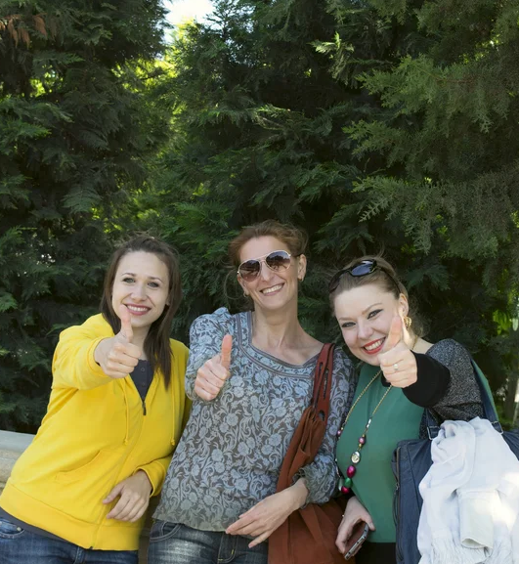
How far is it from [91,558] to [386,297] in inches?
59.5

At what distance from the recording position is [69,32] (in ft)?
16.2

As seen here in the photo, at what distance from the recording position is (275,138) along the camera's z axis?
4.48 m

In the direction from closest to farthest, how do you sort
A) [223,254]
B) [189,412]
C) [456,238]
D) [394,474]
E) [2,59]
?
[394,474] → [189,412] → [456,238] → [223,254] → [2,59]

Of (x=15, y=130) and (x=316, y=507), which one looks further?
(x=15, y=130)

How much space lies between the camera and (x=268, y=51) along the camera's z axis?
15.5 feet

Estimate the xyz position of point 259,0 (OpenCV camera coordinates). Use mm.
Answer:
(0, -2076, 4766)

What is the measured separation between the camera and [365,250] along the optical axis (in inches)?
166

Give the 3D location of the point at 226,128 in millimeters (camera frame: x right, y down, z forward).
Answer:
(-248, -1147, 4830)

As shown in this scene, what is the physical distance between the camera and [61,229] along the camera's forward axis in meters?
5.54

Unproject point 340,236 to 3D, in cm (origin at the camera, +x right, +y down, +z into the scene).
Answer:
(54, -31, 429)

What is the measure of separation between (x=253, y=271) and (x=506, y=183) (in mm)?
1418

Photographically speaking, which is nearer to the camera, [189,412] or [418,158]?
[189,412]

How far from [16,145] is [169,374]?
10.5ft

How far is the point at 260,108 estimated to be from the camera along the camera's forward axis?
439 cm

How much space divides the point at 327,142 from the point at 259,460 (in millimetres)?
2716

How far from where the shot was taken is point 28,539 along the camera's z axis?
2.40 metres

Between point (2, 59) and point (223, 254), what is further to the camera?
point (2, 59)

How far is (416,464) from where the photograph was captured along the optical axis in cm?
211

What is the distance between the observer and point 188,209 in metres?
4.36

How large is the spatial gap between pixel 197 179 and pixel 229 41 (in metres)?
1.05

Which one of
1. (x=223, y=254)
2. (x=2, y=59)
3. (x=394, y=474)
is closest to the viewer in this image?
(x=394, y=474)

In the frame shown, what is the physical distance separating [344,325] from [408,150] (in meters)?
1.36
